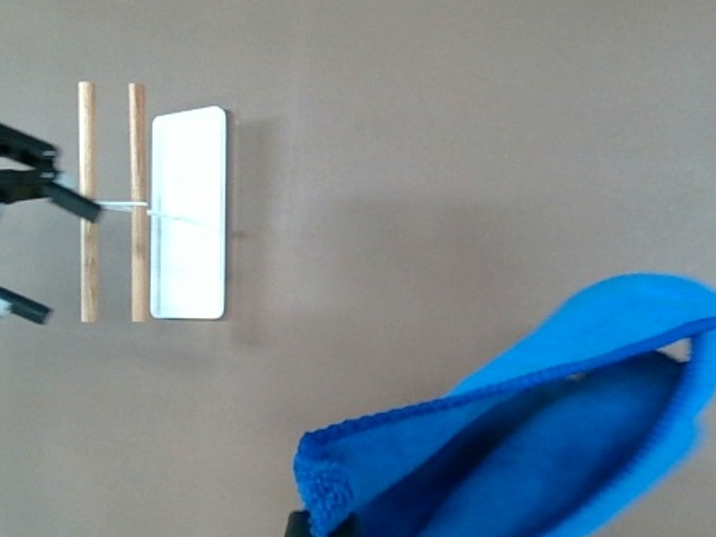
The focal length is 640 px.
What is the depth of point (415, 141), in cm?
62.6
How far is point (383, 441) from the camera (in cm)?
17.1
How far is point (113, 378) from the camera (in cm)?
82.2
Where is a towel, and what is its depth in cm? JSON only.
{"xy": [473, 481], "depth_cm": 18.9}
